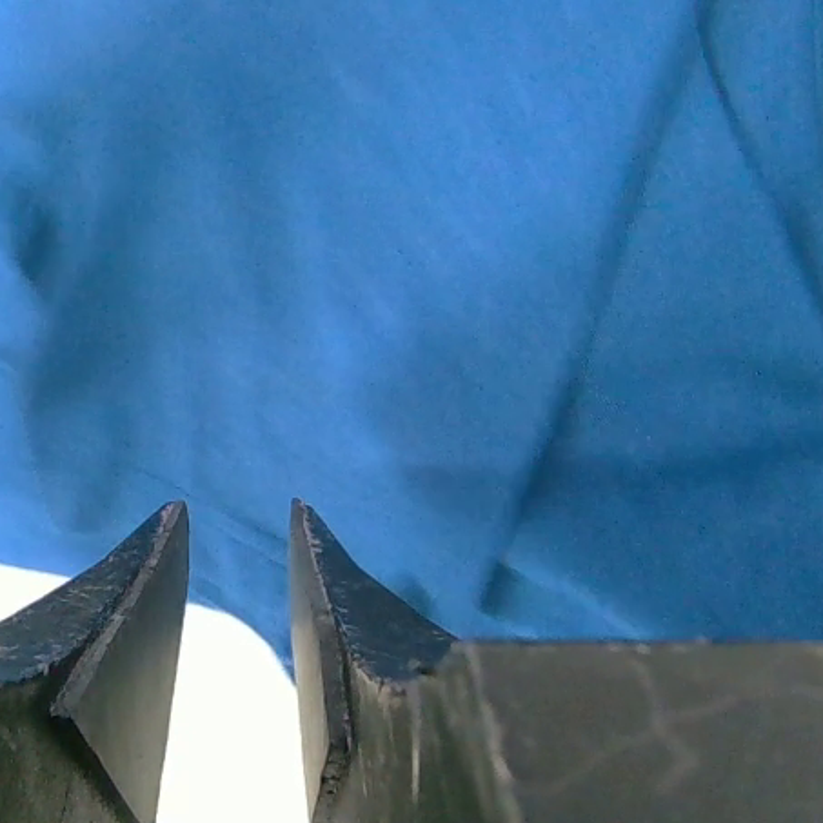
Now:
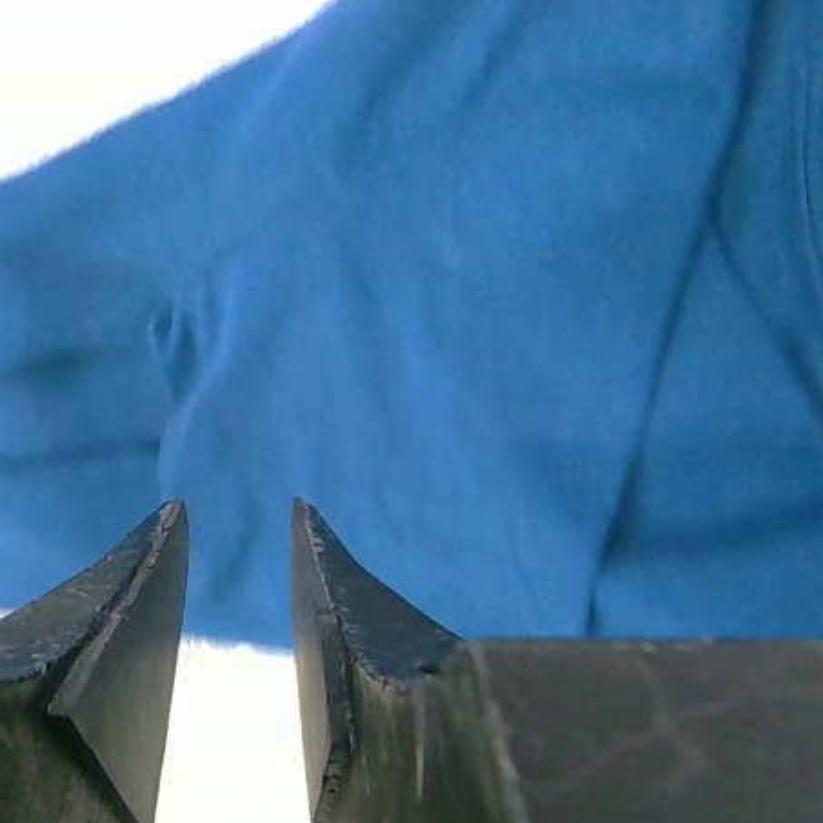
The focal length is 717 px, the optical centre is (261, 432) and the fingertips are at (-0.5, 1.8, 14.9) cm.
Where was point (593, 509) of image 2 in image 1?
[510, 441]
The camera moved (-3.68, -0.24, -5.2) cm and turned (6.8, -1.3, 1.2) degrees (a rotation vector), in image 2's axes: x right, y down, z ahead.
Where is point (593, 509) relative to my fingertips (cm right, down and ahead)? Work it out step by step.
Same point in image 1: (510, 441)
Lens distortion: small
With the camera's turn undone = (510, 441) rotated by (-6.8, 1.3, -1.2) degrees = (532, 522)
Shift in x = 532 - 593 = -61 px
Pixels from centre = 532 - 261 = 271 px
Depth = (focal length * move right - pixels from centre * move ahead) / shift = (717 * (-3.68) - 271 * (-5.2)) / (-61) = (-2638.56 - (-1409.2)) / (-61) = -1229.36 / (-61) = 20.2 cm
Right of the camera = (x - centre x) * depth / focal length = (593 - 261) * 20.2 / 717 = 9.4 cm
Down from the camera = (y - centre y) * depth / focal length = (509 - 432) * 20.2 / 717 = 2.2 cm
From the fingertips = (right, down, depth) - fingertips = (9.4, 2.2, 20.2) - (-0.5, 1.8, 14.9) = (9.9, 0.4, 5.3) cm
Between the fingers? no
